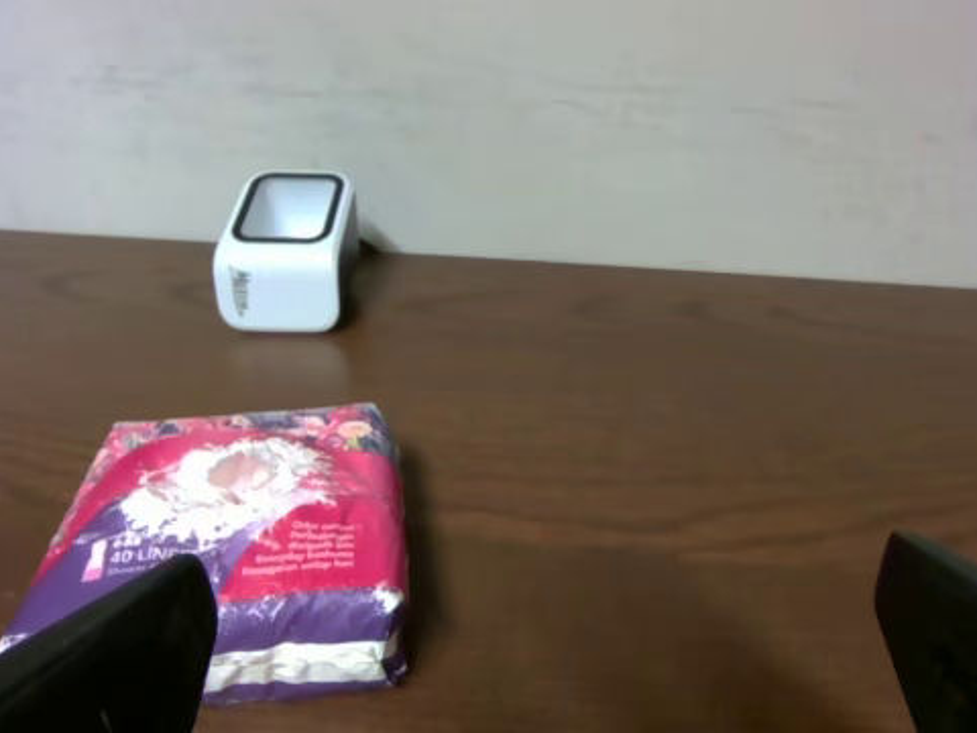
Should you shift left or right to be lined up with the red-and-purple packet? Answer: Relative to the end effector, the red-and-purple packet falls on the left.
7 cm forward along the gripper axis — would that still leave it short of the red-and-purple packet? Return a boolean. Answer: True
